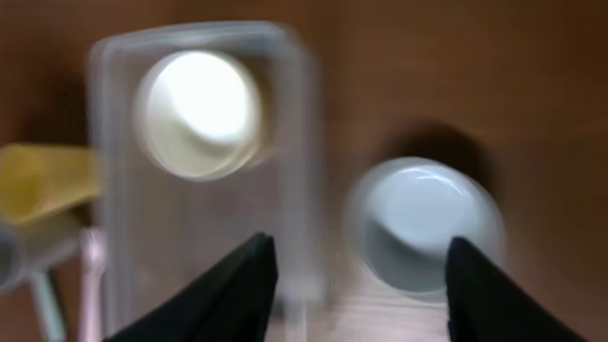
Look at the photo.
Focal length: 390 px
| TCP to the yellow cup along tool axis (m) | 0.25 |
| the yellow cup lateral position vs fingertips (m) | left: 0.31 |
